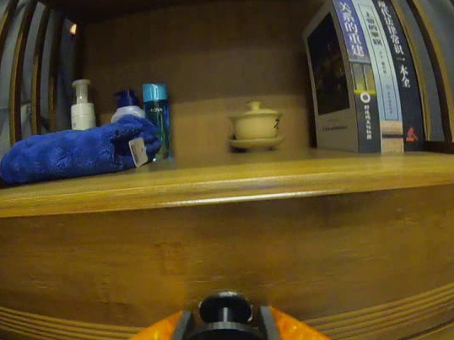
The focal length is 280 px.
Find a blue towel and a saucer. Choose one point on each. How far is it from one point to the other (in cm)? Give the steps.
Blue towel: pixel (66, 153), depth ≈ 24.4 cm
Saucer: pixel (253, 143), depth ≈ 40.4 cm
Gap across the image ≈ 20.9 cm
Depth gap = 40.4 − 24.4 = 16.0 cm
Straight-line distance = √(gap across the image² + depth gap²) = √(20.9² + 16.0²) = 26.3 cm
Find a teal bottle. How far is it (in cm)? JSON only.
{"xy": [155, 99], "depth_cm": 41.0}
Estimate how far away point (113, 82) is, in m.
0.460
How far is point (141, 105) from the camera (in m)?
0.437
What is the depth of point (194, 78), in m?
0.463
